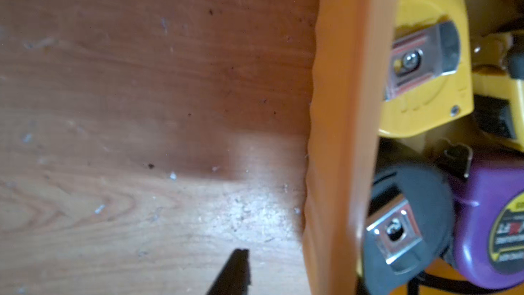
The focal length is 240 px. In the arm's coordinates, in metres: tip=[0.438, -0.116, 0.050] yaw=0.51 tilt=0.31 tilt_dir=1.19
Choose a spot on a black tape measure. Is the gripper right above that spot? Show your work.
Black tape measure: at (406, 206)
Going straight down, the gripper lands at: (267, 211)
Offset right in the image ≈ 0.050 m
Offset up in the image ≈ 0.019 m
Image right, in the arm's axes = (cos(yaw), sin(yaw)) = (cos(0.51), sin(0.51)) = (0.873, 0.488)
Image up, in the arm's axes = (-sin(yaw), cos(yaw)) = (-0.488, 0.873)
Move = offset right × image right + offset up × image up = 0.050 × (0.873, 0.488) + 0.019 × (-0.488, 0.873) = (0.034, 0.041) m
Goal = tip + move = (0.438, -0.116) + (0.034, 0.041) = (0.472, -0.075) m
Length of the move = √(0.034² + 0.041²) = 0.053 m
Lined up (within 0.02 m)? 0.053 ≥ 0.02, so no
